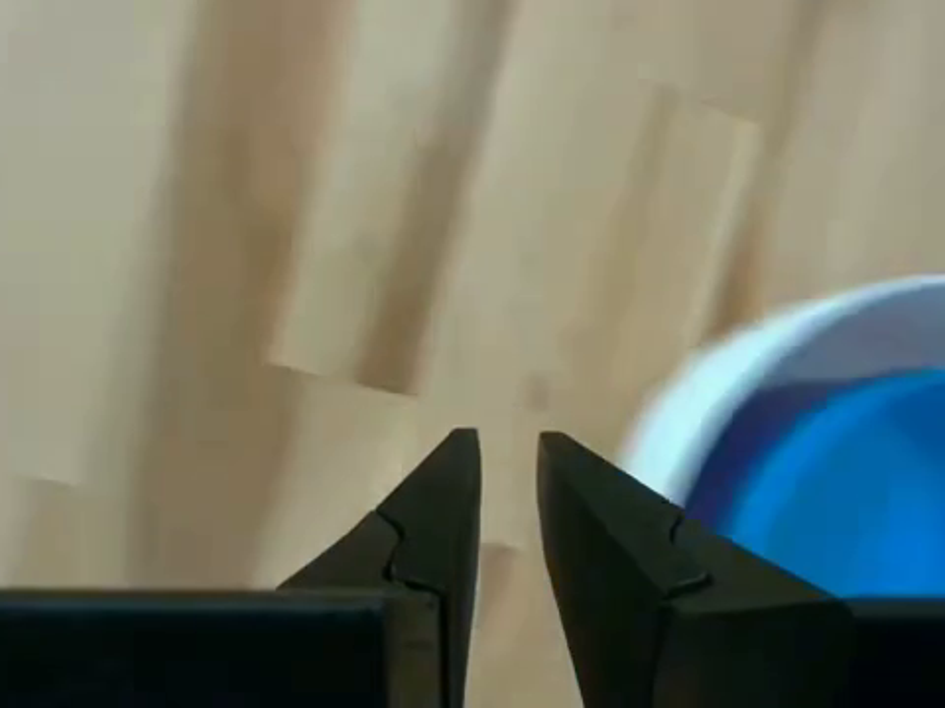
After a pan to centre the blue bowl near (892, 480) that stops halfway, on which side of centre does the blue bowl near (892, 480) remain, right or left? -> right
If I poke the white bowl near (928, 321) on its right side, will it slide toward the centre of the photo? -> yes
